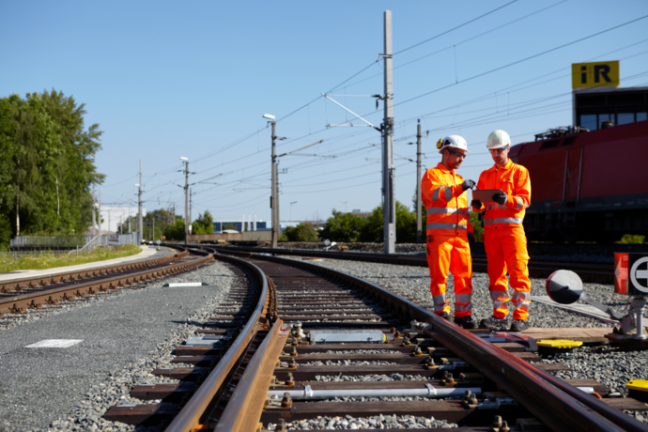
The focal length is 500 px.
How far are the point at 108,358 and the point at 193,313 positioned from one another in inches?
92.7

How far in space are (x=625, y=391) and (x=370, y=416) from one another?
5.77ft

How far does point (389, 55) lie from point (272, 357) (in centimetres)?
1880

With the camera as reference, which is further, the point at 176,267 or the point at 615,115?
the point at 615,115

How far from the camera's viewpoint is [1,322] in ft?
19.1

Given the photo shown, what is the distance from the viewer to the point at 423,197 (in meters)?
4.85

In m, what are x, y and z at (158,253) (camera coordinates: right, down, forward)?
(-10.74, 2.40, 32.69)

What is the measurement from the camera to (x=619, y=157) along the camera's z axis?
49.1 feet

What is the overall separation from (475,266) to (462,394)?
10075 millimetres

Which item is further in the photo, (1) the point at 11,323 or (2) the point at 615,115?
(2) the point at 615,115

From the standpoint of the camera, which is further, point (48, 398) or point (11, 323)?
point (11, 323)

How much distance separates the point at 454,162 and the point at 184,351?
304 centimetres

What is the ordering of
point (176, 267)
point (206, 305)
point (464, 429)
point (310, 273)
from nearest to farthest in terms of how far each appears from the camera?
point (464, 429) → point (206, 305) → point (310, 273) → point (176, 267)

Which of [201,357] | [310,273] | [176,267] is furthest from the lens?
[176,267]

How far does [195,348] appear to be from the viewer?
13.1 ft

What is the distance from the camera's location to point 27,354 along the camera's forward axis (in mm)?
4199

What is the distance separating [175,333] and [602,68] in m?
37.3

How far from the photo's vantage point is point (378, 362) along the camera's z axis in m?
3.57

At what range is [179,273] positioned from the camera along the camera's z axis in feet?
45.1

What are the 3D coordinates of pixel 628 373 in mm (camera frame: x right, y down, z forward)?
(2072, 1070, 3430)

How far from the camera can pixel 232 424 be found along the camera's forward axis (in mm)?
2082

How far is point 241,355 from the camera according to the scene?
3514mm

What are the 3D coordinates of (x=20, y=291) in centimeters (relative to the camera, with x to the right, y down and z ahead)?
(-512, 127, 850)
